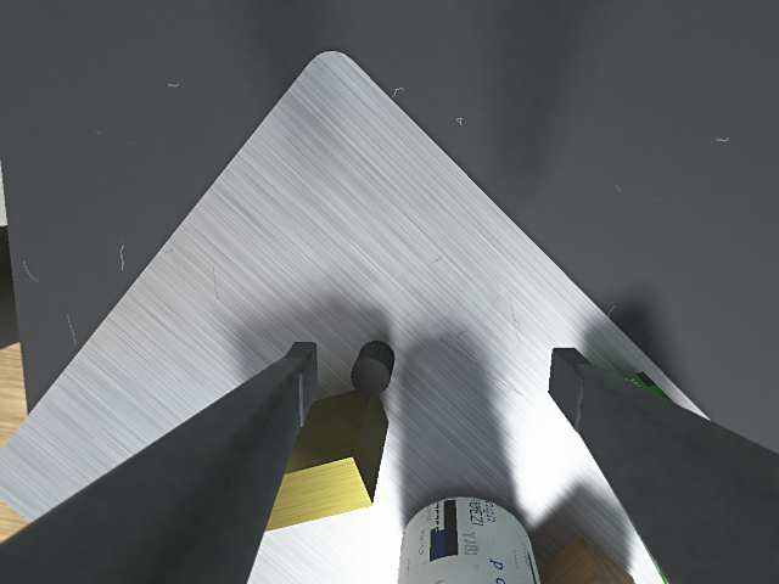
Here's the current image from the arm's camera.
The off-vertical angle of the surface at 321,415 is 0 degrees.
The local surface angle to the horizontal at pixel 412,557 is 90 degrees.
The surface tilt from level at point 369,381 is 0 degrees.
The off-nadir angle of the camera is 16 degrees.
